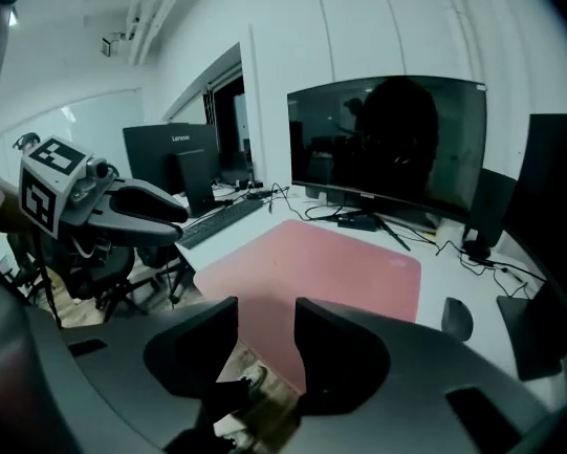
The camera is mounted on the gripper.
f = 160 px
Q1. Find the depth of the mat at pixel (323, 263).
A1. about 38.6 centimetres

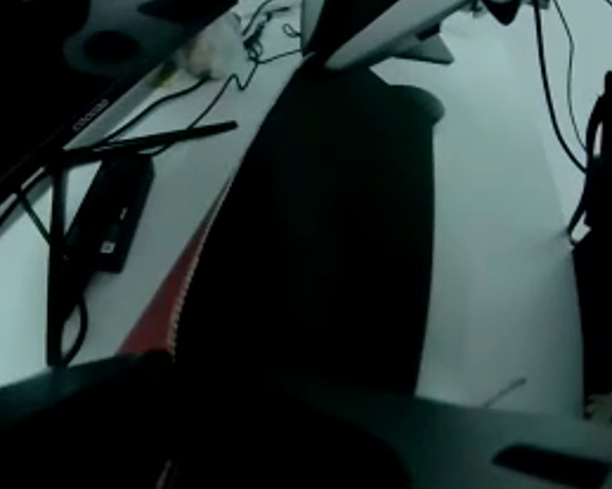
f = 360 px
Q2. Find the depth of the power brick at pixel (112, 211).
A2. about 28.4 centimetres

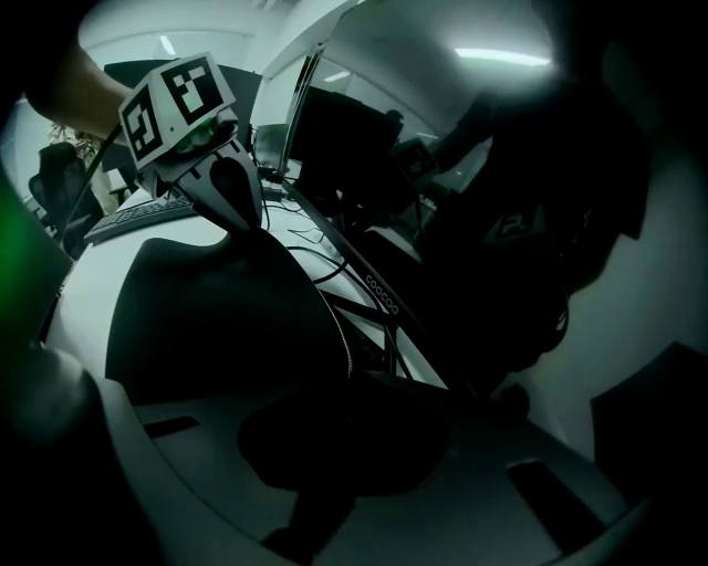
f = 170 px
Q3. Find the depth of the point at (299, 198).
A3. about 24.0 centimetres

